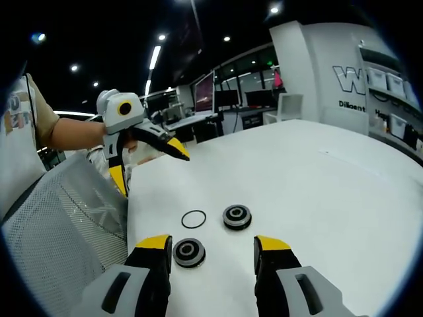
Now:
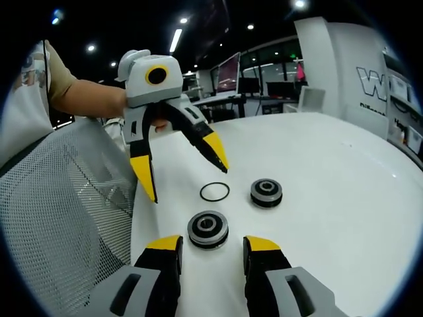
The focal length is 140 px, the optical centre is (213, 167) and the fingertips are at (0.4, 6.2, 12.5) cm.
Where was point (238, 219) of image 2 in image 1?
[214, 242]
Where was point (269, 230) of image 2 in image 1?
[240, 251]
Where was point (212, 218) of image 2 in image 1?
[191, 244]
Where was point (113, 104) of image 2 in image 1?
[94, 135]
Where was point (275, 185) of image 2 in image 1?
[244, 211]
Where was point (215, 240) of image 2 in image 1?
[194, 261]
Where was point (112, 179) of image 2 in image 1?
[102, 206]
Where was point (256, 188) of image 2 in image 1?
[226, 215]
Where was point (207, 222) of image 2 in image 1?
[187, 248]
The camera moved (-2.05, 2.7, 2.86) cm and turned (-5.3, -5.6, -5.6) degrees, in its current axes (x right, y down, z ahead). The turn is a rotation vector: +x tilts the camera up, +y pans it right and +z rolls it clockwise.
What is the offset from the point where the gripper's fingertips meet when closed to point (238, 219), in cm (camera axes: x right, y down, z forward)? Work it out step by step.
Match in image 1: (214, 242)
Lens distortion: too large to triangulate
Depth by eye ≈ 15.5 cm
Right of the camera ≈ 3.0 cm
Down from the camera ≈ 6.1 cm
From the fingertips = (right, down, depth) - fingertips = (3.0, 6.1, 15.5) - (0.4, 6.2, 12.5) = (2.6, -0.1, 3.0) cm
Between the fingers? no
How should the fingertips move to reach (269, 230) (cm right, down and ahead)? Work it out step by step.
Match in image 1: (240, 251)
Lens distortion: too large to triangulate
Depth by eye ≈ 13.4 cm
Right of the camera ≈ 6.2 cm
Down from the camera ≈ 6.9 cm
From the fingertips = (right, down, depth) - fingertips = (6.2, 6.9, 13.4) - (0.4, 6.2, 12.5) = (5.8, 0.7, 0.9) cm
Between the fingers? no
